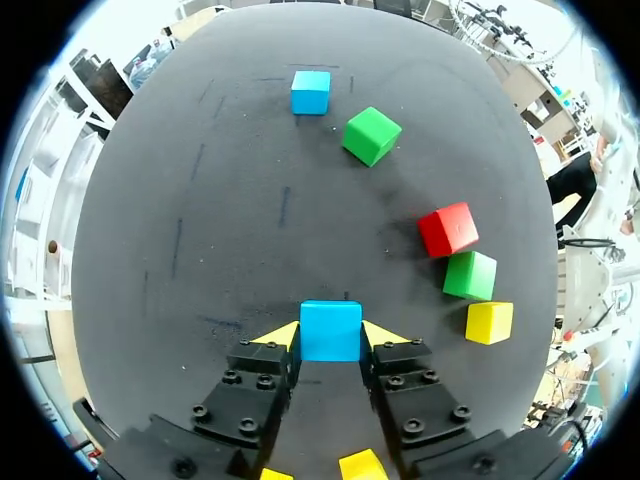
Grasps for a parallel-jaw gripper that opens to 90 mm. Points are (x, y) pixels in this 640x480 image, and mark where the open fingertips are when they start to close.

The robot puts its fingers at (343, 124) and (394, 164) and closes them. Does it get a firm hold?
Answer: Yes

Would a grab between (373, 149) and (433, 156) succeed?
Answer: No

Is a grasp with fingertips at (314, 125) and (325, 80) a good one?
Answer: Yes

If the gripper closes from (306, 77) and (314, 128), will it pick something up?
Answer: Yes

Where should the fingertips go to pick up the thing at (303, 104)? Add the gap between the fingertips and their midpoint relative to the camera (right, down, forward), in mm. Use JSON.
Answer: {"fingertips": [[282, 99], [339, 101]], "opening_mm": 52, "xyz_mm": [-17, -131, 156]}

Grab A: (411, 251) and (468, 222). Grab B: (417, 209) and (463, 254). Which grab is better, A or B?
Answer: A

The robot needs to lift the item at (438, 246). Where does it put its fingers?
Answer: [[413, 279], [452, 190]]

